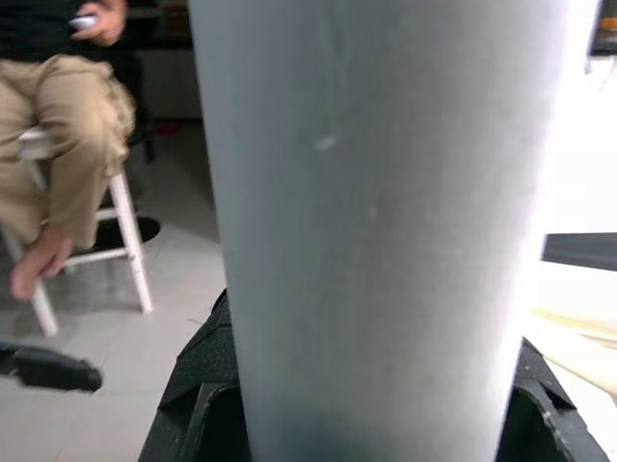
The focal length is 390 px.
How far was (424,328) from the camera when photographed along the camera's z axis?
0.204ft

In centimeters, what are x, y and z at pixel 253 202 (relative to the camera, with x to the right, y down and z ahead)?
(-0.9, -0.4, 6.3)

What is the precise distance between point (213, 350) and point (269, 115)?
4.4 cm

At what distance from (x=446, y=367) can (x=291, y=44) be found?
0.054m

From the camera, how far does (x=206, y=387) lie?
0.065 metres

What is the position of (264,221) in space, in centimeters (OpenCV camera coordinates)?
(-0.7, -0.1, 6.3)

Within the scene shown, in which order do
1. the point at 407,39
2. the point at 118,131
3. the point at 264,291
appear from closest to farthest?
the point at 407,39
the point at 264,291
the point at 118,131

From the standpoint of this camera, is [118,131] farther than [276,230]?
Yes

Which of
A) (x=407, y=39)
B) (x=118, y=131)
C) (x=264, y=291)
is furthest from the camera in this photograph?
(x=118, y=131)

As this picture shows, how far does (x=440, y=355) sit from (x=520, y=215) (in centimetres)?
2.5

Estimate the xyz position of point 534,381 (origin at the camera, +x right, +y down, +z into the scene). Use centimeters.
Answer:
(4.3, 2.9, 7.4)

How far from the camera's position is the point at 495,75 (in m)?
0.049

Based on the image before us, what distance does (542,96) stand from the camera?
5.3cm

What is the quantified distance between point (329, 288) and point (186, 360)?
37 mm

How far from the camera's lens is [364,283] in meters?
0.061

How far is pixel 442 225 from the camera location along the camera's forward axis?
0.057m

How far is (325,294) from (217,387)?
0.024 metres

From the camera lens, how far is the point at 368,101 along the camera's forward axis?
5.1cm

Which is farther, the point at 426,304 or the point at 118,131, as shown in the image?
the point at 118,131

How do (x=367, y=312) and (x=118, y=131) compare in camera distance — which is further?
(x=118, y=131)

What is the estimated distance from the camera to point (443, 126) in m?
0.052

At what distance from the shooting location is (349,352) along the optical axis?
6.6 centimetres

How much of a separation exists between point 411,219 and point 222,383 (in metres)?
0.042
